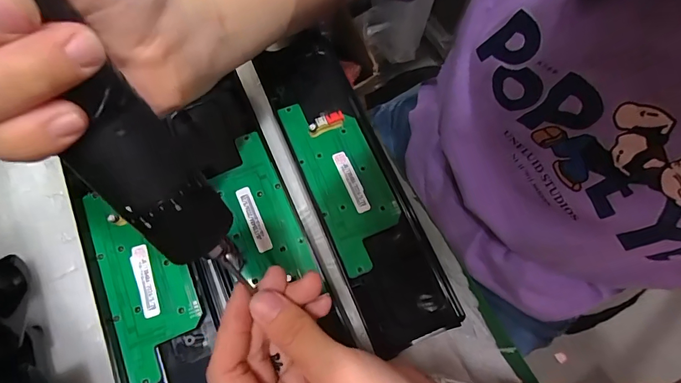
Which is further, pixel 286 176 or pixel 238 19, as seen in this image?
pixel 286 176

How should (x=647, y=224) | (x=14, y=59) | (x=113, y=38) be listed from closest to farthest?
(x=14, y=59) < (x=113, y=38) < (x=647, y=224)

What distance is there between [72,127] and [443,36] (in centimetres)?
117.3

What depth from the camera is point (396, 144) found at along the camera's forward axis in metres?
0.492

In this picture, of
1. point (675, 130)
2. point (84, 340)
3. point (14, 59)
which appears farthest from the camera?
point (84, 340)

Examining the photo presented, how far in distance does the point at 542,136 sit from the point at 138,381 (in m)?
0.305

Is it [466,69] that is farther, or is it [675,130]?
[466,69]

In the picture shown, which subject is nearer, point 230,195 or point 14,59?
point 14,59

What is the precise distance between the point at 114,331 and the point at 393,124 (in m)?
0.387

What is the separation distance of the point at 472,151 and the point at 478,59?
0.241 feet

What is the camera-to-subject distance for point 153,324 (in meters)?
0.254

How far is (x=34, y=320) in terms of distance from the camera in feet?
0.857

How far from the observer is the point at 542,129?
25.5 centimetres

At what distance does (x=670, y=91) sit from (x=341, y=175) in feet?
0.626

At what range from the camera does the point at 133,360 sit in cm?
24.7

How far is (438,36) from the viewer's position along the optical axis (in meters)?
1.138

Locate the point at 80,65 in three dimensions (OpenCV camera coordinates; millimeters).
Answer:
(-77, -38, 115)

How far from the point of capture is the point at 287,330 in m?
0.185

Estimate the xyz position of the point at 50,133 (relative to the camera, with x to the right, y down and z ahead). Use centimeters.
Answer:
(-8.7, -1.8, 11.7)

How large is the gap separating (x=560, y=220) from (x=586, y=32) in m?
0.127

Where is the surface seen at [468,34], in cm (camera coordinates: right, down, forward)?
(8.9, -11.0, 27.2)

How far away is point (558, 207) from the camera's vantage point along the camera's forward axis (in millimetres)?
268

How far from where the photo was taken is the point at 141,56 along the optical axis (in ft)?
0.485
